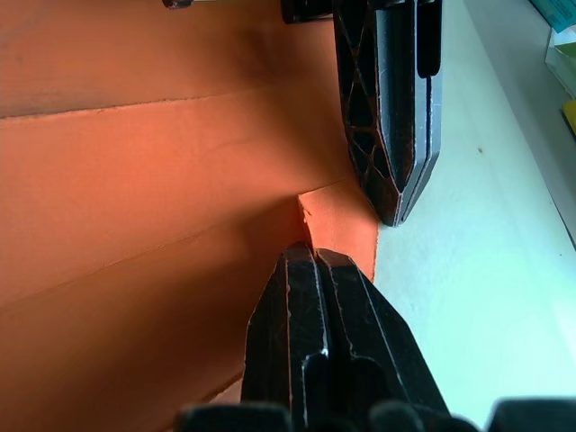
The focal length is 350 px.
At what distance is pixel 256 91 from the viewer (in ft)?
0.401

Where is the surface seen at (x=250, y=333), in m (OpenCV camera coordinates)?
(-0.007, 0.023, 0.068)

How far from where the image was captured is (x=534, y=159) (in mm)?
204

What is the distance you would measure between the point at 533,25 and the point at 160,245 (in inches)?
13.24

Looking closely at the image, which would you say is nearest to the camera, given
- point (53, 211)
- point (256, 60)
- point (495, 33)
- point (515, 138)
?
point (53, 211)

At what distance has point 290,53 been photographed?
0.443 feet

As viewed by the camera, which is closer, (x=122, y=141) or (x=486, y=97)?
(x=122, y=141)

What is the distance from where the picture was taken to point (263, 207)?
10.6cm

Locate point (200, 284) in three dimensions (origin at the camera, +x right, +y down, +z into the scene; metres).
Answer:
(-0.023, 0.018, 0.092)

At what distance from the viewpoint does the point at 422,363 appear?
0.061 meters

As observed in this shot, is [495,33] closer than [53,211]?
No

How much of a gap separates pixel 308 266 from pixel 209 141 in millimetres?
52

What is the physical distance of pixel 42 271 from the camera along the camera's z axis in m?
0.077

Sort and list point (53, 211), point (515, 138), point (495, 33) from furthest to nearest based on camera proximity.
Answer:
point (495, 33) > point (515, 138) > point (53, 211)

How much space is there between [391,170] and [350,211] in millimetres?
20

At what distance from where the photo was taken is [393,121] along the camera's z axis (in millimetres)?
105

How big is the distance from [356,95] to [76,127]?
8.0cm

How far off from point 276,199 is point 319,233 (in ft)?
0.055

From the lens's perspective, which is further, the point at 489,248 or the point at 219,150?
the point at 489,248

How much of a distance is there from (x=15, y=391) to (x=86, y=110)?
2.70 inches

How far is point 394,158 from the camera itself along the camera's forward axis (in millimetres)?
109

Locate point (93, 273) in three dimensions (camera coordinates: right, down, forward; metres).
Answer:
(-0.046, 0.014, 0.082)

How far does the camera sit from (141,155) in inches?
3.77
